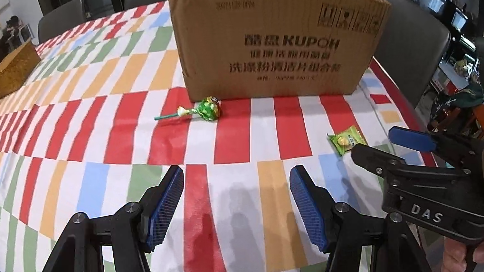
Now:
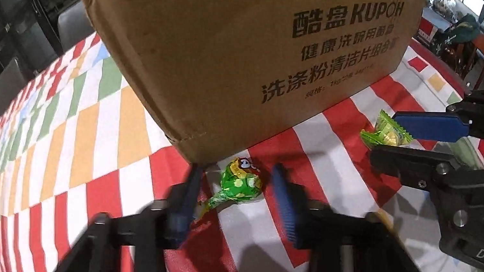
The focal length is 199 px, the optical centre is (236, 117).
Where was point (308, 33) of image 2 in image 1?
[253, 44]
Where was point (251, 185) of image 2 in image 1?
[211, 108]
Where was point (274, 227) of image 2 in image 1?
[215, 139]
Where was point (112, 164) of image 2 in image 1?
[145, 87]
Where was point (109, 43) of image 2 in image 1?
[175, 27]
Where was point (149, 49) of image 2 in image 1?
[187, 34]
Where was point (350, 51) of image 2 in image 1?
[286, 61]
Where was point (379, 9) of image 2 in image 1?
[309, 40]
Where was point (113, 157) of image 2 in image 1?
[147, 84]
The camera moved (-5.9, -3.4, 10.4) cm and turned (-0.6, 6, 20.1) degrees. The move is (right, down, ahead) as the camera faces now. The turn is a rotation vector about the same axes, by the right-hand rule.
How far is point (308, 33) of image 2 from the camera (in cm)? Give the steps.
Same point in image 1: (253, 44)
Lens distortion: too large to triangulate
Estimated depth ≈ 7.6 cm
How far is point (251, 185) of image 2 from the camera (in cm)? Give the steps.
Same point in image 1: (211, 108)
Lens distortion: small
Without the rotation = (211, 108) rotated by (0.6, -6, -20.1) degrees = (188, 119)
Disparity in y = 119 - 185 = -66 px
Pixels from centre = 119 - 117 = 2 px
Depth = (focal length * move down - pixels from centre * move ahead) / disparity = (199 * (-3.4) - 2 * 10.4) / (-66) = (-676.6 - 20.8) / (-66) = -697.4 / (-66) = 10.6 cm
